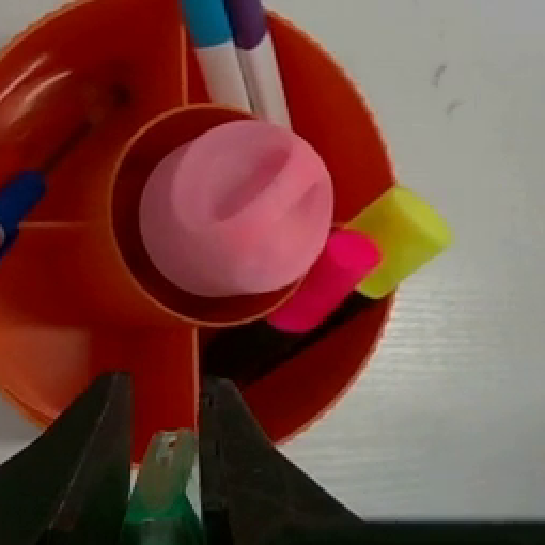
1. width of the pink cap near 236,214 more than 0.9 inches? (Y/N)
Y
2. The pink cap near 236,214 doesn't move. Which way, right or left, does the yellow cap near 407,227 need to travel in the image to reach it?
left
